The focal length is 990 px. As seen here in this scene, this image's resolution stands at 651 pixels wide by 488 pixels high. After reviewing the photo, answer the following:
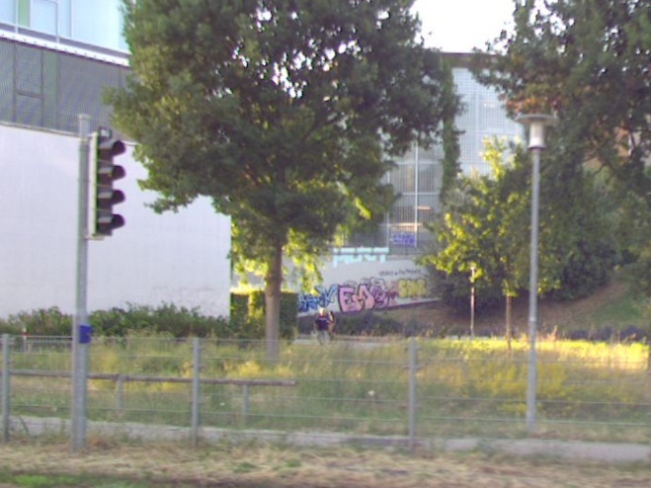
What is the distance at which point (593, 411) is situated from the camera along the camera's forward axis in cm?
1540

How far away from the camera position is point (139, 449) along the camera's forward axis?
11.3 meters

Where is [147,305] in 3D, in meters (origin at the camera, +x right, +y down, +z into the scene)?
(-5.96, 2.12, 35.22)

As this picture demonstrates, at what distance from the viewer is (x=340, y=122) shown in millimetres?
23221

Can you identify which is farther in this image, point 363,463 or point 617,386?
point 617,386

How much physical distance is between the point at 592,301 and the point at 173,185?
3867 cm

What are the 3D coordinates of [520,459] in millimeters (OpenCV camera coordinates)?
(1965, 2114, 9671)

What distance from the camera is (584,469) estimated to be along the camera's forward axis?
360 inches

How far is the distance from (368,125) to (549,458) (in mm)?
14520

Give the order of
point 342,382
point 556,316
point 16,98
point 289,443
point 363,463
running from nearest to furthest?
point 363,463 → point 289,443 → point 342,382 → point 16,98 → point 556,316

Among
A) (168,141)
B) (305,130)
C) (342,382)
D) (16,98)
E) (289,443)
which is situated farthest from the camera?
(16,98)

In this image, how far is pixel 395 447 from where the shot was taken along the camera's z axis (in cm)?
1049

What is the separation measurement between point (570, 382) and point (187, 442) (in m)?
8.04

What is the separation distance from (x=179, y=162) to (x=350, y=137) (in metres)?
3.83

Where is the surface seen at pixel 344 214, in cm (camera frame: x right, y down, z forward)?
(49, -62, 2237)

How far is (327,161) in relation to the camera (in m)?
23.3

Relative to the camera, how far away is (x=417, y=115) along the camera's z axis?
2412cm

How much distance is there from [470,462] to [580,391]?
24.1ft

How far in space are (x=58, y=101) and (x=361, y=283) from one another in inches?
1395

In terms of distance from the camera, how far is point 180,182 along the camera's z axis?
86.6ft

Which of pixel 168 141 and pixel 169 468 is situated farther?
pixel 168 141

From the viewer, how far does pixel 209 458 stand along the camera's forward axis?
10449 mm

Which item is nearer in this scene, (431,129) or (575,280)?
(431,129)
